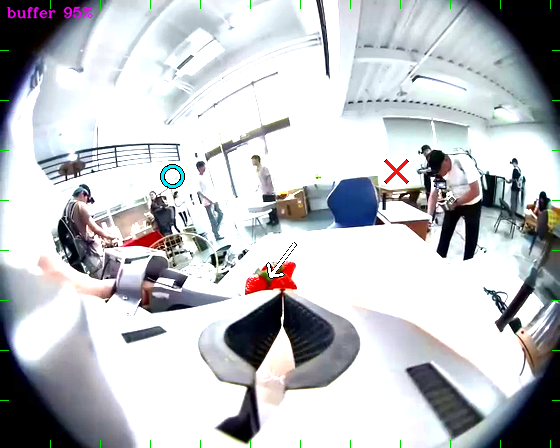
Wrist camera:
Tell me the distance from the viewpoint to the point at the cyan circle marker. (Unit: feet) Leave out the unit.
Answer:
13.6
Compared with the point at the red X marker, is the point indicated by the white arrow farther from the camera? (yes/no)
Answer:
no
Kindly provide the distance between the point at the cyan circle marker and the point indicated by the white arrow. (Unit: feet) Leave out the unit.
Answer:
20.3
